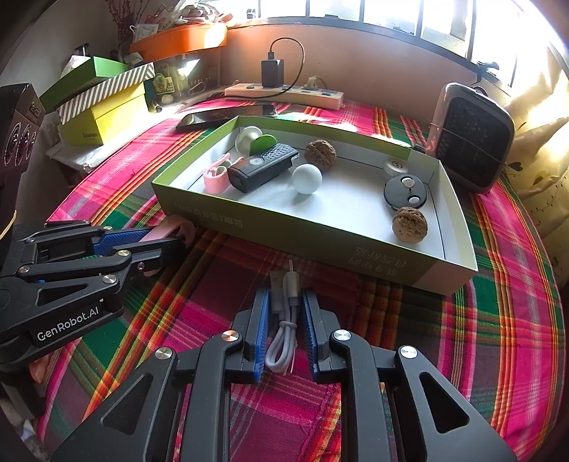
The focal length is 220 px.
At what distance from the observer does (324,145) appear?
197 mm

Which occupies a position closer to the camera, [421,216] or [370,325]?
[370,325]

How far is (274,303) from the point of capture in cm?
11.3

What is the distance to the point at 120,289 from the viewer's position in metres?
0.075

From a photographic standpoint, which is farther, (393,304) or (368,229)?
(368,229)

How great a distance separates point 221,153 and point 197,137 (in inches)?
3.44

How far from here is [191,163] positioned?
0.184 meters

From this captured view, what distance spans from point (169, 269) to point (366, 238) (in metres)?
0.130

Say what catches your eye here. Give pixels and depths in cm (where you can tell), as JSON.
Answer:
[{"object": "bundled grey cable", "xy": [286, 320]}, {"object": "white ball", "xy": [306, 178], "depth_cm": 17.7}]

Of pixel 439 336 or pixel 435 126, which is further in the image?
pixel 435 126

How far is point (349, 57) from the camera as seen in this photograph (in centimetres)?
39.4

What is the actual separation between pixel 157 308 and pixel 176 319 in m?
0.017

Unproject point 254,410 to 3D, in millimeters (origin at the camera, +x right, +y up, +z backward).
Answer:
(-15, -92, -84)

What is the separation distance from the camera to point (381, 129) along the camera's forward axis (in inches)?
12.66

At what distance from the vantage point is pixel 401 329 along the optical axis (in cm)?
11.3

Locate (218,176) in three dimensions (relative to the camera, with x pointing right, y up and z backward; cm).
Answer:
(-5.5, 4.6, -17.6)

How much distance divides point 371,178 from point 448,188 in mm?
82

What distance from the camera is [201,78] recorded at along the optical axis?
47.0 cm
